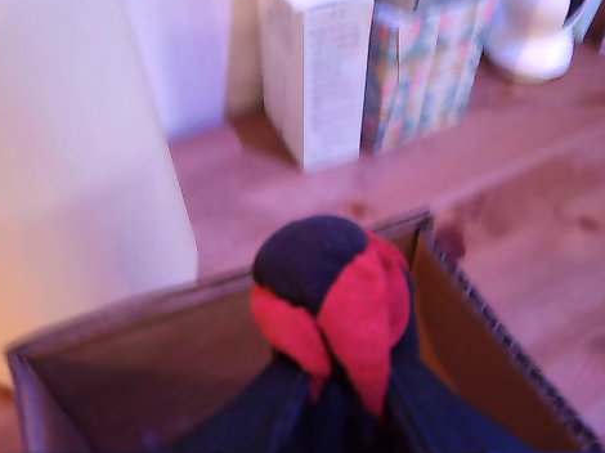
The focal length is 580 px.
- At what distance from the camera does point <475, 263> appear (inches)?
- 16.1 inches.
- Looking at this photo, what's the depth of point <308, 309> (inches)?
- Estimated at 3.9 inches.
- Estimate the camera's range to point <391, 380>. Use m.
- It's roughly 0.100 metres from the lens.
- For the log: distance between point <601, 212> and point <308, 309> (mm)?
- It's about 409 millimetres.
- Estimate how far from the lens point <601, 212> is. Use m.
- The camera is 0.438 metres from point <601, 212>.
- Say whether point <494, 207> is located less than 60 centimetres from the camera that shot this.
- yes
